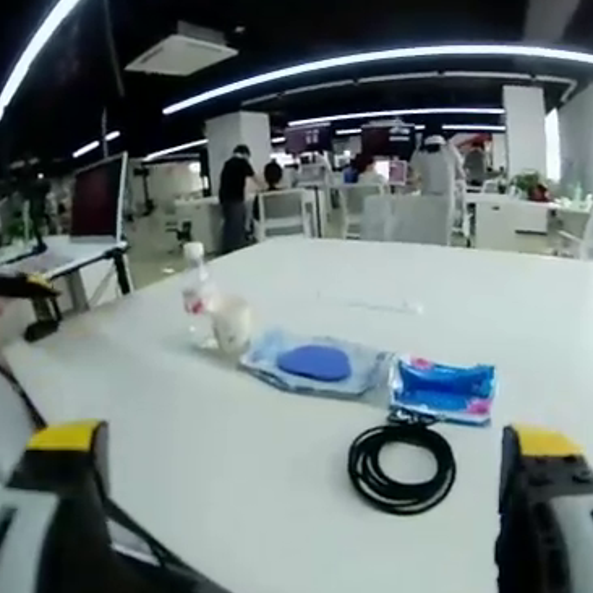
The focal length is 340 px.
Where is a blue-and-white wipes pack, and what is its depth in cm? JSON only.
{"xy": [337, 368], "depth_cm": 45.8}
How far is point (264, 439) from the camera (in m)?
0.349
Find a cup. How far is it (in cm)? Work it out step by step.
Position in the image: (232, 315)
Edges: (214, 330), (252, 322)
Apparent size = √((252 − 214)² + (330 − 322)²) = 39 px
True size ≈ 6.1 cm
Distance from the camera = focal length × true size ÷ apparent size = 340 × 6.1 ÷ 39 = 53.2 cm
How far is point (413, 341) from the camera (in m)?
0.536
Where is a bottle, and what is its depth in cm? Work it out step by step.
Position in the image: (196, 292)
Edges: (198, 242), (198, 344)
Apparent size = 344 − 242 = 102 px
True size ≈ 17.3 cm
Distance from the camera = focal length × true size ÷ apparent size = 340 × 17.3 ÷ 102 = 57.7 cm
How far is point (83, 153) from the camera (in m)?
4.926
